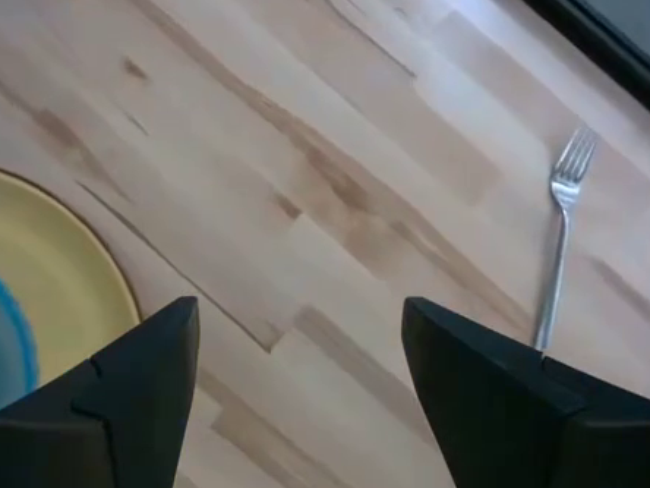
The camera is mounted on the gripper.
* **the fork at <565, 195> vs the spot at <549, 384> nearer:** spot at <549, 384>
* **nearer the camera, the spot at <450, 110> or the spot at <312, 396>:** spot at <312, 396>
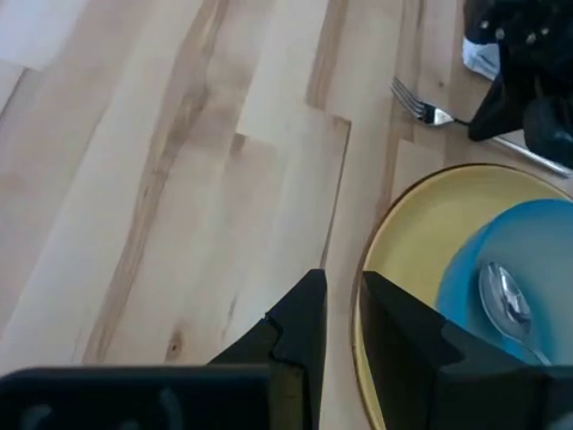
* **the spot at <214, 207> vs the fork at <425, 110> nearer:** spot at <214, 207>
